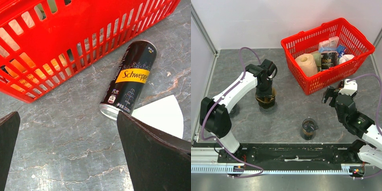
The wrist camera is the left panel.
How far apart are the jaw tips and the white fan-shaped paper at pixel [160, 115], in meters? 0.23 meters
